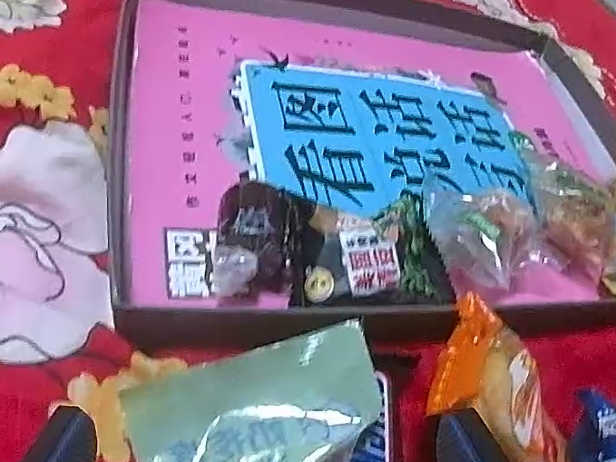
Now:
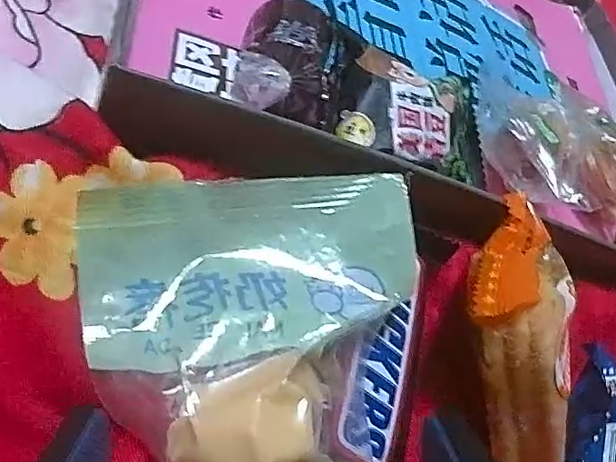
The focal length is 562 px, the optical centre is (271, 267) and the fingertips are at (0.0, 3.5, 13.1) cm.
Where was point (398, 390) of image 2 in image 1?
out of view
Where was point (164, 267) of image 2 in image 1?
[193, 429]
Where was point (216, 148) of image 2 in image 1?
[209, 337]
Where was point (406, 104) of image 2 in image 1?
[356, 249]
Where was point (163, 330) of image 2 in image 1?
out of view
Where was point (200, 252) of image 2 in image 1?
[216, 414]
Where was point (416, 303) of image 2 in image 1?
[390, 413]
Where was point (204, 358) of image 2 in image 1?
out of view
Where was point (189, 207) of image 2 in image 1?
[200, 385]
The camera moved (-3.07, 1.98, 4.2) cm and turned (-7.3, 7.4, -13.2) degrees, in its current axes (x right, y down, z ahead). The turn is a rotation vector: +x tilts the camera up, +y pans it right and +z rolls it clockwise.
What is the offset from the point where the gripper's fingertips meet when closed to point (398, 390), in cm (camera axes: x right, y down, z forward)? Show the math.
Same point in image 1: out of view, so can't triangulate
Depth ≈ 13.4 cm
Right of the camera = (x - centre x) · depth / focal length = (398 - 271) · 13.4 / 562 = 3.0 cm
Down from the camera = (y - centre y) · depth / focal length = (390 - 267) · 13.4 / 562 = 2.9 cm
Offset = (right, down, depth) - fingertips = (3.0, 2.9, 13.4) - (0.0, 3.5, 13.1) = (3.0, -0.6, 0.3) cm
Between the fingers? maybe
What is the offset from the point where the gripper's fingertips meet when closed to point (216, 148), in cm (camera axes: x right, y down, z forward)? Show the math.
Same point in image 1: (209, 337)
Lens distortion: small
With the camera's turn undone = (209, 337) rotated by (7.3, -7.4, 13.2) degrees = (129, 242)
Shift in y = 242 - 148 = 94 px
Pixels from centre = 242 - 267 = -25 px
Depth = (focal length · move down - pixels from centre · move ahead) / shift = (562 · 1.98 - (-25) · 4.2) / 94 = (1112.76 - (-105)) / 94 = 1217.76 / 94 = 13.0 cm
Right of the camera = (x - centre x) · depth / focal length = (216 - 271) · 13.0 / 562 = -1.3 cm
Down from the camera = (y - centre y) · depth / focal length = (148 - 267) · 13.0 / 562 = -2.8 cm
Offset = (right, down, depth) - fingertips = (-1.3, -2.8, 13.0) - (0.0, 3.5, 13.1) = (-1.3, -6.3, -0.1) cm
Between the fingers? no
